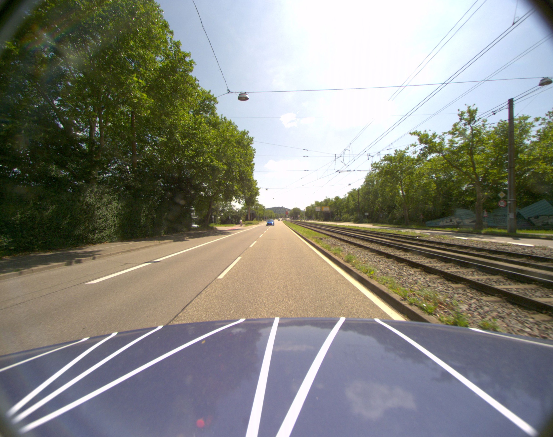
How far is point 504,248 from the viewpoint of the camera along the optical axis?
9.36 m

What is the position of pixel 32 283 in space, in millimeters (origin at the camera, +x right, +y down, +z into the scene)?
(-7532, 1927, 5965)

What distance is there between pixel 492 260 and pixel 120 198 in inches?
858

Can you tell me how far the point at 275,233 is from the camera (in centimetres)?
2235

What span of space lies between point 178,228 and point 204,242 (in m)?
9.80

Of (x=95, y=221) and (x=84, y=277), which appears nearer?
(x=84, y=277)

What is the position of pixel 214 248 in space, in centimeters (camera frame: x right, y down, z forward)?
(-386, 170, 1192)

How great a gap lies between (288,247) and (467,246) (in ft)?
32.3

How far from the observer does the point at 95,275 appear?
256 inches

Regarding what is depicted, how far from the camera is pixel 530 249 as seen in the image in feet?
31.5

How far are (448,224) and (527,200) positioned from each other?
10.2 m

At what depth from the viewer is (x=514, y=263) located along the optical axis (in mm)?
6997

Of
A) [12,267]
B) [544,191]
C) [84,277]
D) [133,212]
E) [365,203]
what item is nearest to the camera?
[84,277]

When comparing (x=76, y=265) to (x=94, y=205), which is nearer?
(x=76, y=265)

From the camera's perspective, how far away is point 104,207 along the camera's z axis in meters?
13.2

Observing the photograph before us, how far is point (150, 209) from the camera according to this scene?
17.3 meters

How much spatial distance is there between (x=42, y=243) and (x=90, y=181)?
4849mm

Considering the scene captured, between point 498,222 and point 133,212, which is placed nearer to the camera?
point 133,212

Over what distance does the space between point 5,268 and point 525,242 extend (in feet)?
87.2

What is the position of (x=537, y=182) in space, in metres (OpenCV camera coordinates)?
(37.74, -5.53, 28.16)

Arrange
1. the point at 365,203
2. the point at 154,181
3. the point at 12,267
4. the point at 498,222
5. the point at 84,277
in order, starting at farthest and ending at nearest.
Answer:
the point at 365,203
the point at 498,222
the point at 154,181
the point at 12,267
the point at 84,277

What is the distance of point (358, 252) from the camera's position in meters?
9.09

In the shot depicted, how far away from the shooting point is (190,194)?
21896mm
